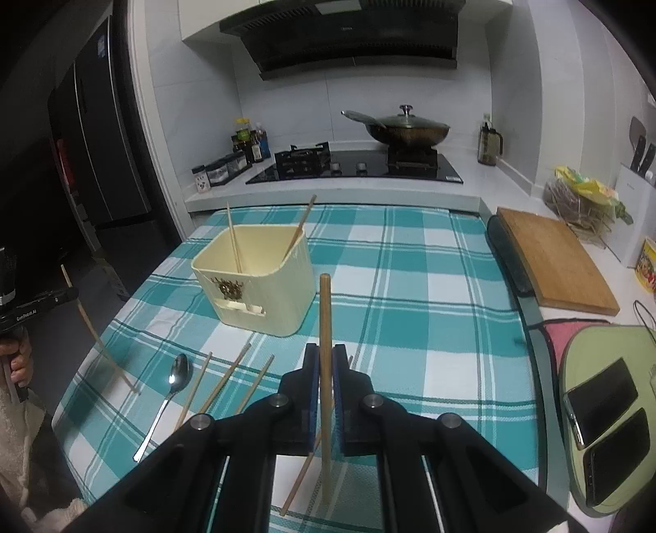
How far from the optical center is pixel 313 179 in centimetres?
76.7

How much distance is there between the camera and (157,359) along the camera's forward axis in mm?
365

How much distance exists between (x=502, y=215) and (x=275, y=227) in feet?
1.564

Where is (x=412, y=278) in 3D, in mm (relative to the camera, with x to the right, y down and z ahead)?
(162, -10, 442)

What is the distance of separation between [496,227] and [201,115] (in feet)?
3.760

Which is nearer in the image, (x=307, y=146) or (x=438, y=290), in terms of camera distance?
(x=438, y=290)

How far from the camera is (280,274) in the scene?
1.026 ft

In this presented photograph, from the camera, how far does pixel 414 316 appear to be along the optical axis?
0.375 meters

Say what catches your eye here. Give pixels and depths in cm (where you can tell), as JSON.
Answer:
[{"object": "wooden cutting board", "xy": [554, 263]}, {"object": "steel spoon", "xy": [172, 383], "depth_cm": 31.5}, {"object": "cream utensil holder", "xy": [258, 283], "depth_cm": 30.8}, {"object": "teal checked tablecloth", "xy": [431, 328], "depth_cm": 35.3}, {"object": "lidded wok", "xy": [404, 129], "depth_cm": 66.0}]

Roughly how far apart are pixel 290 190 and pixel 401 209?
0.329 meters

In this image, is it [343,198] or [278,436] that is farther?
[343,198]

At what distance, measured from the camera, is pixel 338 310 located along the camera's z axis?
40.8 centimetres

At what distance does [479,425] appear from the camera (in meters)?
0.227

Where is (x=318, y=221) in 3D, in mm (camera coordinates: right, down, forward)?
(-14, -164, 649)

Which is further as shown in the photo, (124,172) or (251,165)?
(251,165)

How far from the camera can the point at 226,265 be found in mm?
418

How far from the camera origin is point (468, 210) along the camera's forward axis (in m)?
0.599

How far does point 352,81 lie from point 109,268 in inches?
80.60
